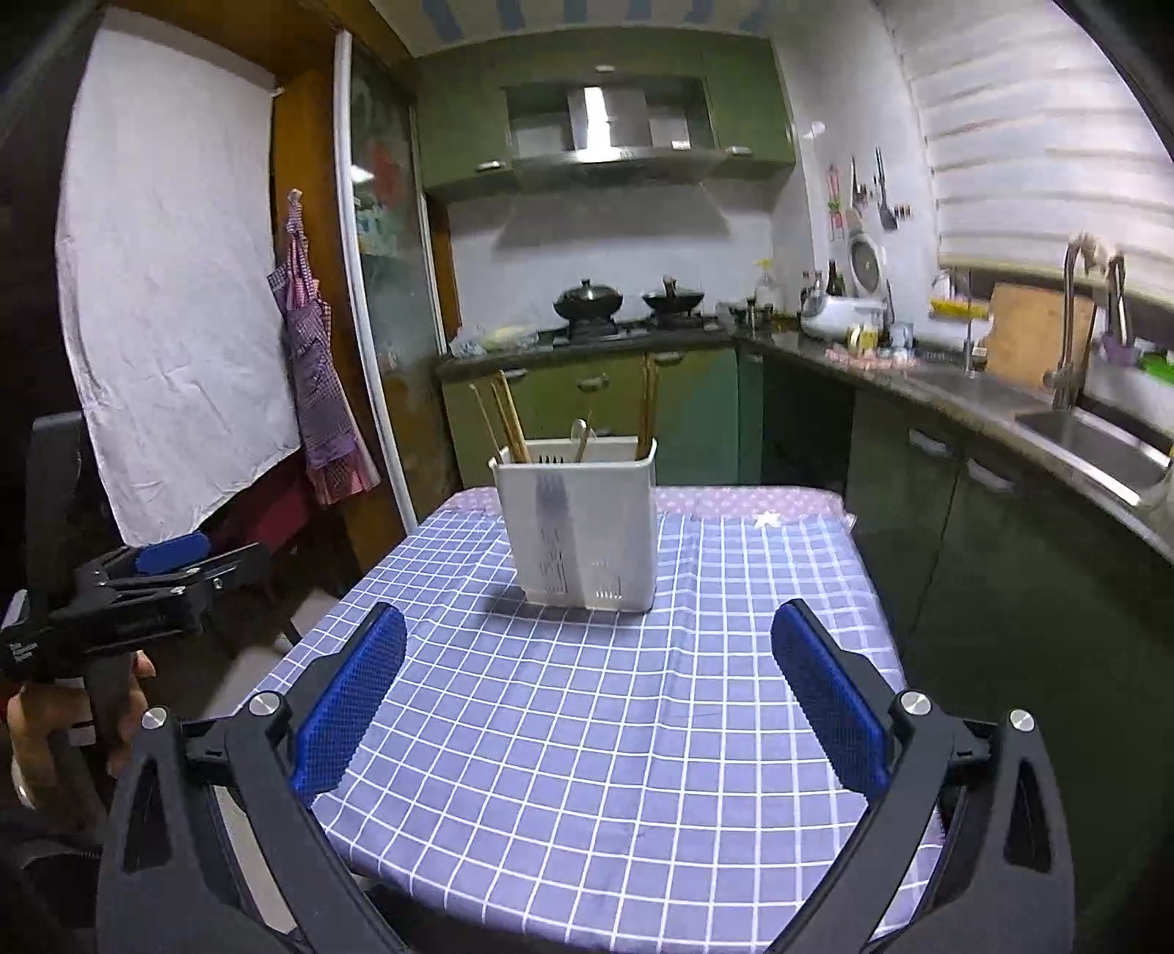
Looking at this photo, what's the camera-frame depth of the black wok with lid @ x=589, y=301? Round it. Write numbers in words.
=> one hundred eighty-seven centimetres
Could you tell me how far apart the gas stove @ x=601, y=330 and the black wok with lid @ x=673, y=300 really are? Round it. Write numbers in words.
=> thirty-six centimetres
